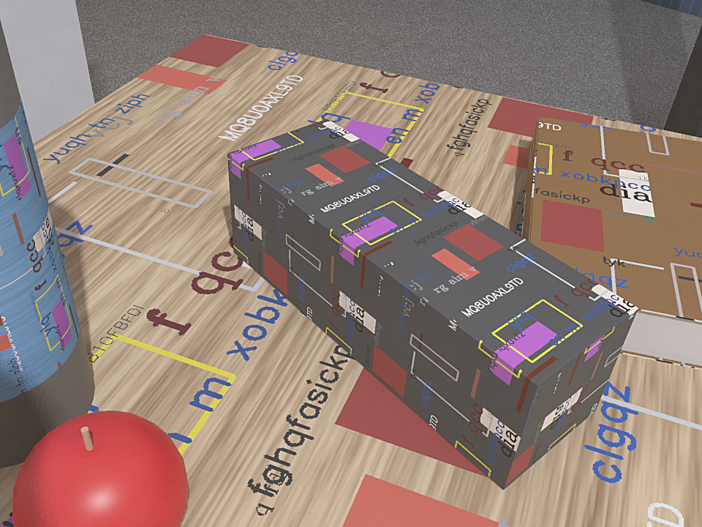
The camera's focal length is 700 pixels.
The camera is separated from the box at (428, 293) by 0.302 meters.
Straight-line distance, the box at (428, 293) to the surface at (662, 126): 2.490 meters.
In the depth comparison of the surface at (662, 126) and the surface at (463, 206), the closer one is the surface at (463, 206).
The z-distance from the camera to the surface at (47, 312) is 0.281 meters.
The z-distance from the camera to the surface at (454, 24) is 3.178 meters.
